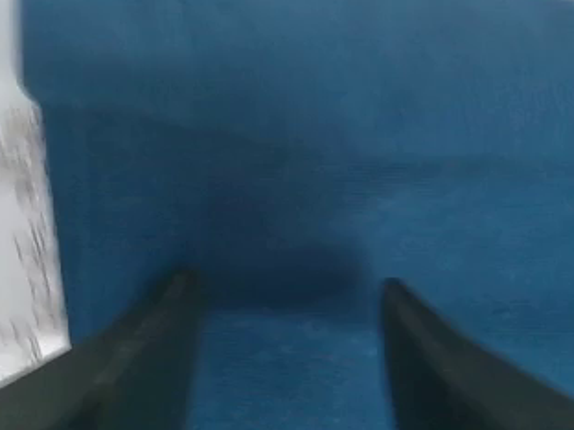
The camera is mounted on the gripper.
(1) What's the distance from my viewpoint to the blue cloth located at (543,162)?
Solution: Close to 0.149m.
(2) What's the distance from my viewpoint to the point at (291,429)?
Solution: Close to 0.166m.
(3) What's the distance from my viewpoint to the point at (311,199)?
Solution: Close to 0.145m.
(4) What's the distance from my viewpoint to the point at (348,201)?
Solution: Close to 0.146m.
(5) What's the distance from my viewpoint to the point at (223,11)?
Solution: Close to 0.128m.
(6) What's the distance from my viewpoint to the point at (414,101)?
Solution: Close to 0.140m.
